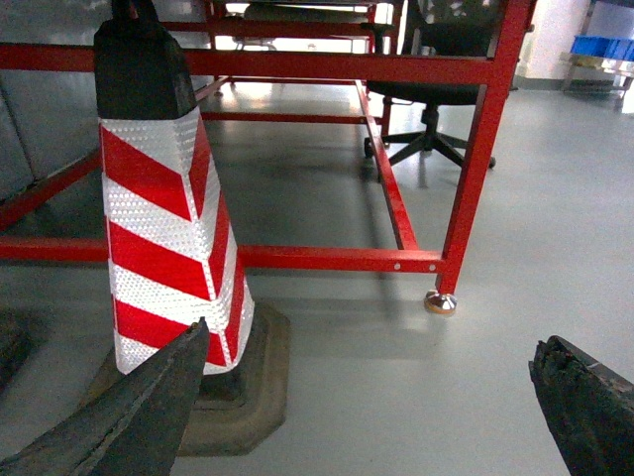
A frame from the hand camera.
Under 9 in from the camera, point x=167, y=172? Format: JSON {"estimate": false}
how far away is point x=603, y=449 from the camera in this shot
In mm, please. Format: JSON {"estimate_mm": 76}
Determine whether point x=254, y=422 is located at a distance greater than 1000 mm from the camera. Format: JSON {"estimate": false}
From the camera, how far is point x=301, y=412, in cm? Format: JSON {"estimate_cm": 74}
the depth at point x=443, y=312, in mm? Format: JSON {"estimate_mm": 987}
